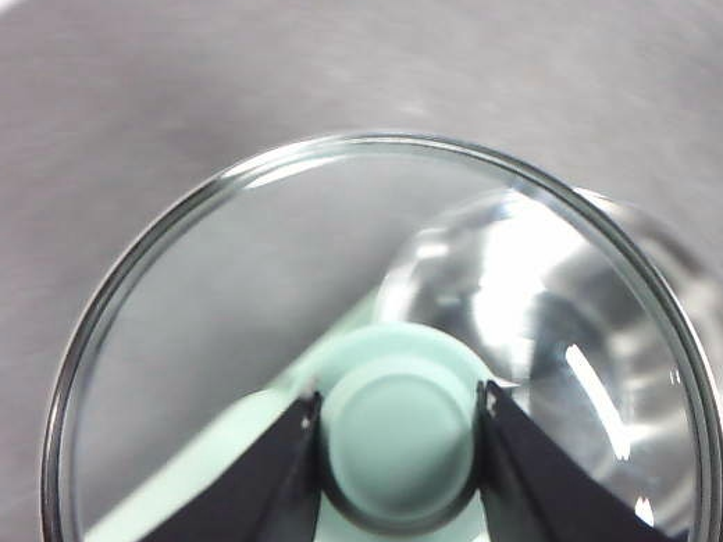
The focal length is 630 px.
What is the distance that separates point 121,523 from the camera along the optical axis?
12.56 inches

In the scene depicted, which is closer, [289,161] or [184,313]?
[289,161]

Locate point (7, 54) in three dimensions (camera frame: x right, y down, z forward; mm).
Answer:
(-267, -164, 492)

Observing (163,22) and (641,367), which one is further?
(163,22)

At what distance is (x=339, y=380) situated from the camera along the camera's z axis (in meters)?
0.112

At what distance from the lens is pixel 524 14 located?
19.00 inches

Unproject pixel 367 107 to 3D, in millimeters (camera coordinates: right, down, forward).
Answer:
(5, -121, 463)

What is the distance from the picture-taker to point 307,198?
0.443m

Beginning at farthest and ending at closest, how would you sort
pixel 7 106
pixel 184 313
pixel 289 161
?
1. pixel 7 106
2. pixel 184 313
3. pixel 289 161

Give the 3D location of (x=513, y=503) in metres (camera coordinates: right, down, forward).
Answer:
(0.022, 0.033, 0.090)

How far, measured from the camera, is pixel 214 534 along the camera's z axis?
77 mm

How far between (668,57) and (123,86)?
411 mm

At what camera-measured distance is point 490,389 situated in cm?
11.4

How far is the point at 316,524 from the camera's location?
0.114 metres

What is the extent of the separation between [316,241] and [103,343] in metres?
0.287

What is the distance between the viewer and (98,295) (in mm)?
149

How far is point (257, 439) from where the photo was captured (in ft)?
0.329

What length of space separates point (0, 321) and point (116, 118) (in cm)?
16.0

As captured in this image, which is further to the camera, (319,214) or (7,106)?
(7,106)

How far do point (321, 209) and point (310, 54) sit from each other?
0.420 ft

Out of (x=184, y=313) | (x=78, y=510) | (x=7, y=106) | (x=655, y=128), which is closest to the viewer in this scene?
(x=78, y=510)

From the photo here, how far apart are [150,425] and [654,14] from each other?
470 mm

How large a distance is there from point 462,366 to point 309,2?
0.449m
